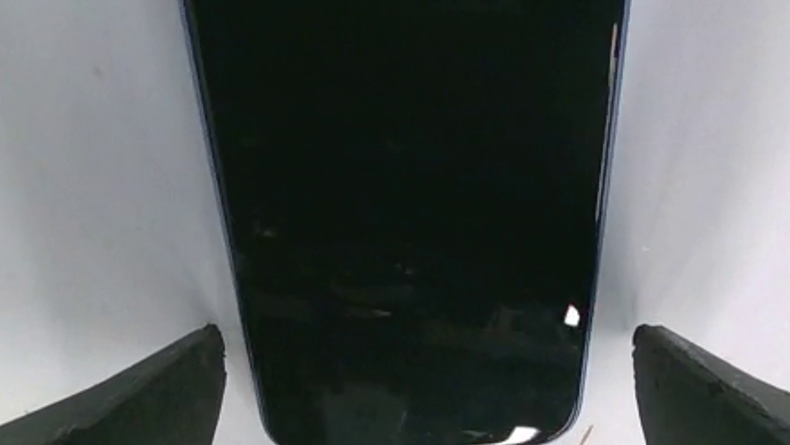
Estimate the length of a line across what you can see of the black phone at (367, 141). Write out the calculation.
True span: about 6.9 cm
Opposite edges: (215, 141), (607, 141)
Span in the image = 607 - 215 = 392 px
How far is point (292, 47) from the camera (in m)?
0.114
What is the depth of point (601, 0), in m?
0.113
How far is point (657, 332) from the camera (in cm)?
14.2
